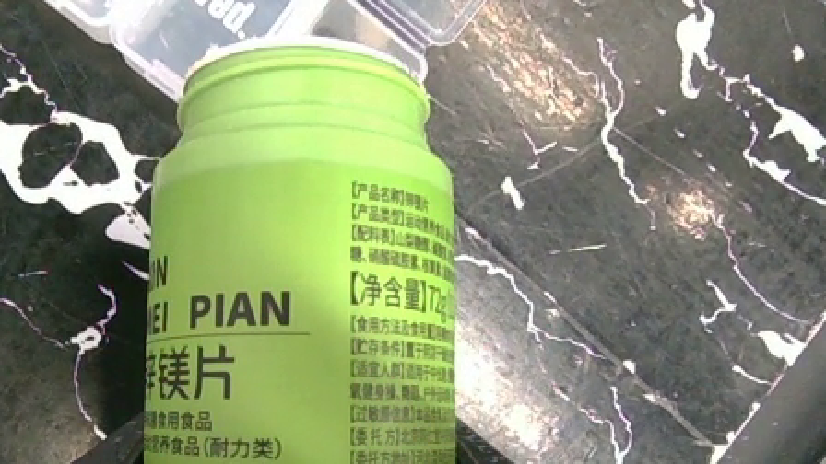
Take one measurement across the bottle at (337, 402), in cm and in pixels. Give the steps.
Real span ≈ 4.5 cm
Opposite edges: (148, 402), (454, 402)
Span in the image = 454 − 148 = 306 px
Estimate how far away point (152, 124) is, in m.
0.17
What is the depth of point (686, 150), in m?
0.18
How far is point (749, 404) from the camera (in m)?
0.19
